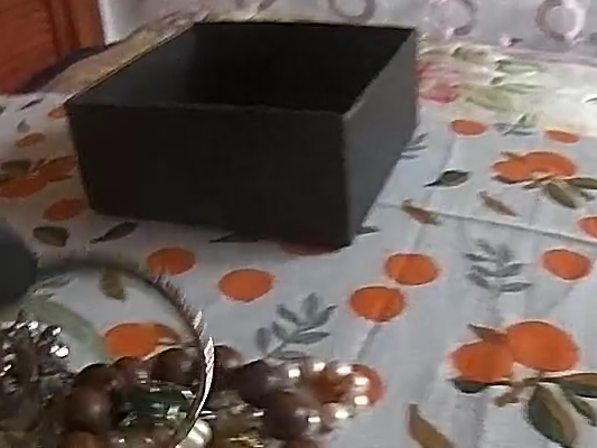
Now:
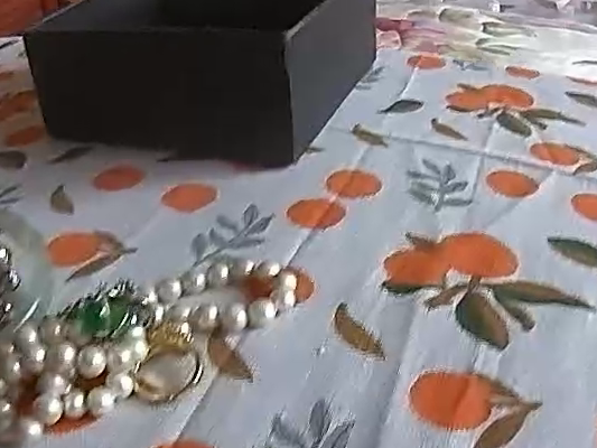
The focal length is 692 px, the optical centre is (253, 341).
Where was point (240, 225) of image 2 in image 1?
[301, 317]
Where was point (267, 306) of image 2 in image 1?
[338, 409]
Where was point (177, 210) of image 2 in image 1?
[235, 298]
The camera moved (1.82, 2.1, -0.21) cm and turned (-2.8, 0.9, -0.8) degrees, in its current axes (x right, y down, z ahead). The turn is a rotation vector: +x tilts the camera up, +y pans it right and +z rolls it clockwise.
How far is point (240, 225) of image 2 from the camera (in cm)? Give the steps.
Same point in image 1: (301, 317)
Lens distortion: small
With the camera's turn undone = (301, 317) rotated by (2.8, -0.9, 0.8) degrees = (291, 284)
Disparity in y = 284 - 225 = 59 px
Pixels from centre = 284 - 341 = -57 px
Depth = (focal length · move down - pixels from centre · move ahead) / disparity = (692 · 2.1 - (-57) · (-0.21)) / 59 = (1453.2 - 11.97) / 59 = 1441.23 / 59 = 24.4 cm
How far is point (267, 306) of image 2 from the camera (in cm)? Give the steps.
Same point in image 1: (338, 409)
Lens distortion: small
With the camera's turn undone = (338, 409) rotated by (2.8, -0.9, 0.8) degrees = (326, 376)
Disparity in y = 376 - 306 = 70 px
Pixels from centre = 376 - 341 = 35 px
Depth = (focal length · move down - pixels from centre · move ahead) / disparity = (692 · 2.1 - 35 · (-0.21)) / 70 = (1453.2 - (-7.35)) / 70 = 1460.55 / 70 = 20.9 cm
